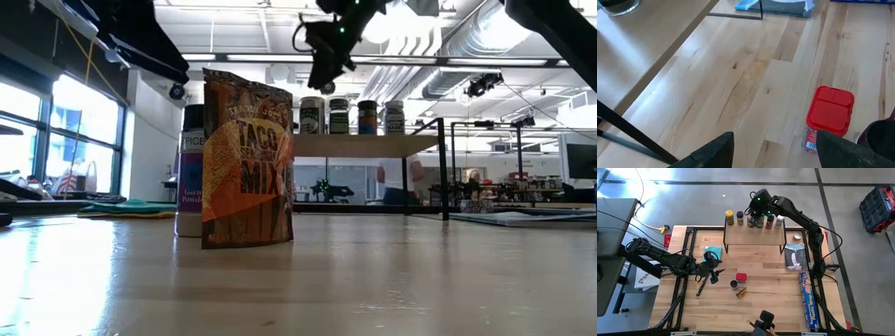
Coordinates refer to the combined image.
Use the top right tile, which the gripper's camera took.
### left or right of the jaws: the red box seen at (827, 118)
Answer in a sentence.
To bring the tool in line with the red box seen at (827, 118), nudge it right.

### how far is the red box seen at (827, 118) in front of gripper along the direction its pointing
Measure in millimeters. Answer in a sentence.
In the gripper's forward direction, the gap from the tips to the red box seen at (827, 118) measures 103mm.

